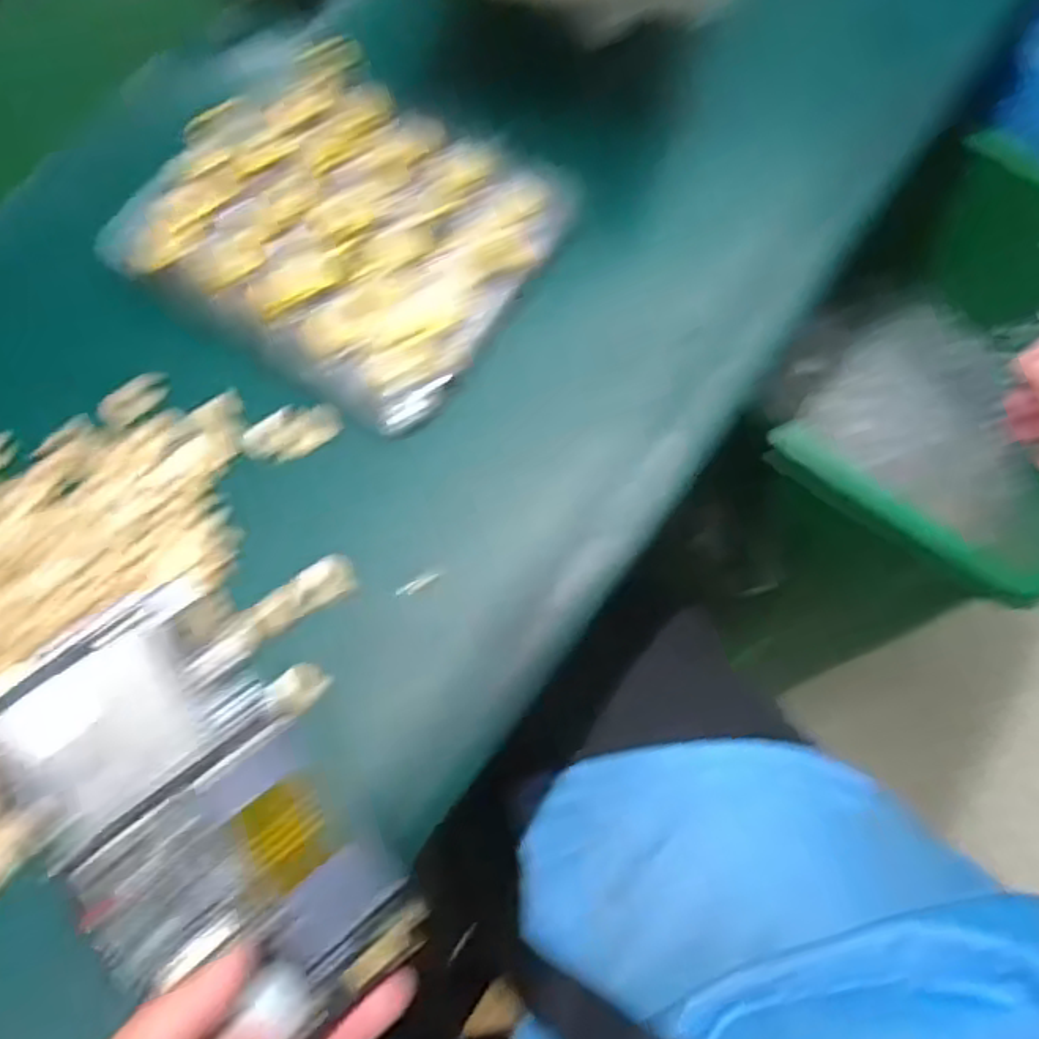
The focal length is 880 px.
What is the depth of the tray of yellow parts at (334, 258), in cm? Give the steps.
Opposite edges: (186, 126), (497, 325)
True span ≈ 17.5 cm
Span in pixels = √((497 - 186)² + (325 - 126)²) = 369 px
Distance from the camera = focal length × true span / span in pixels = 880 × 17.5 / 369 = 41.7 cm
